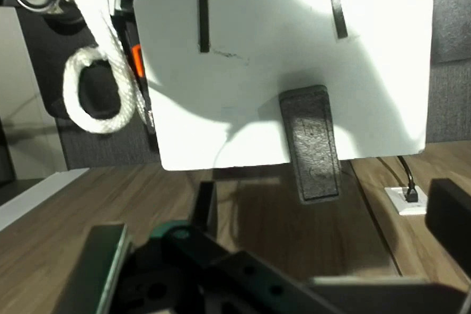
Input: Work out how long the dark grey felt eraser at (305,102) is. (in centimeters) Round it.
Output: close to 12 centimeters
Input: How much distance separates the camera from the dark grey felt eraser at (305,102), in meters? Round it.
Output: Maybe 0.39 meters.
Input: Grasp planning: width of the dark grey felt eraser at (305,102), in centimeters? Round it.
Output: roughly 5 centimeters
